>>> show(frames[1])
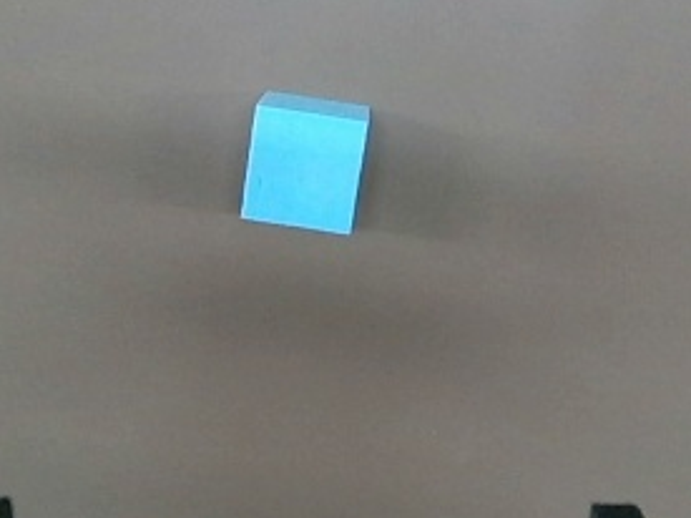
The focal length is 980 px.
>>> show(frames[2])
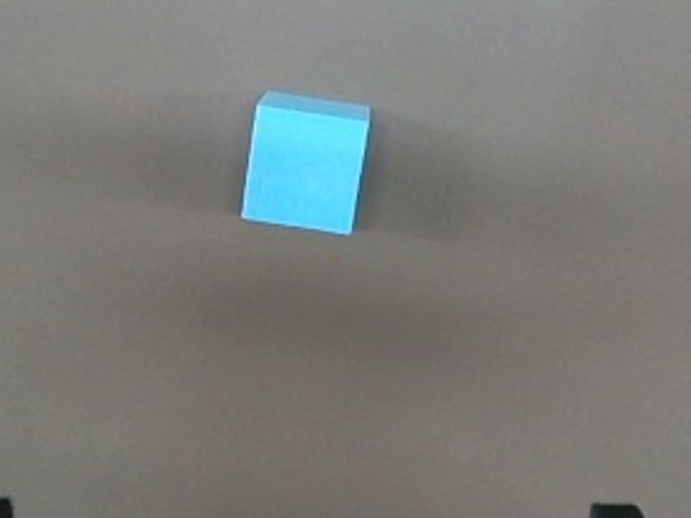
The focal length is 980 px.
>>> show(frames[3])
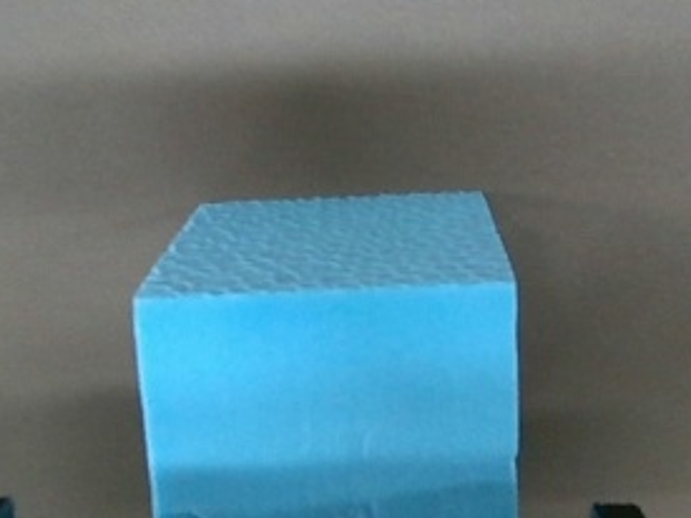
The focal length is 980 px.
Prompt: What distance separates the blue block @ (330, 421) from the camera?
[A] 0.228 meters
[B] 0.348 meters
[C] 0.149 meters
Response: C

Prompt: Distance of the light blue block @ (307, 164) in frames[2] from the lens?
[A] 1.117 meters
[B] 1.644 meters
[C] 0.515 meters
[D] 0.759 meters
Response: C

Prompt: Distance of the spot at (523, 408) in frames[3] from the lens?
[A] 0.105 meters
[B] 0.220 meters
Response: B

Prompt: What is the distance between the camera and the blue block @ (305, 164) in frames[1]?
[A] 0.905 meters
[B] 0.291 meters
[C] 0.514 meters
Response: C

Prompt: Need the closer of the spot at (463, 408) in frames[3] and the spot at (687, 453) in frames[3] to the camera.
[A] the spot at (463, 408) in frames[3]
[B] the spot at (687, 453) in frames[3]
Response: A

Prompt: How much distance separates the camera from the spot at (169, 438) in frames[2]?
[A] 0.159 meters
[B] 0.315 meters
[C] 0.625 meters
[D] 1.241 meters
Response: C

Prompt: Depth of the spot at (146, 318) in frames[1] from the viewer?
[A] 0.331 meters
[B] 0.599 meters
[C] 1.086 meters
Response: B

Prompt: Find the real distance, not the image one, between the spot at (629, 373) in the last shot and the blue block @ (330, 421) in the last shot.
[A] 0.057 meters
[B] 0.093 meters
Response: B

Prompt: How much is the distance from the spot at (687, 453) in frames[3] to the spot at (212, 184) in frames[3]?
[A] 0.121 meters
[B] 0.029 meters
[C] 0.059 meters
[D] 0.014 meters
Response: A

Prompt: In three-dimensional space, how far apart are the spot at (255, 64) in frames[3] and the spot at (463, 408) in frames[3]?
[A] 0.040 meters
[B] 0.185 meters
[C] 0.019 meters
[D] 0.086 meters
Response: D

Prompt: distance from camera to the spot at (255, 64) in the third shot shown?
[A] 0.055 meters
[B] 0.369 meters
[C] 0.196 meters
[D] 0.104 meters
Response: C

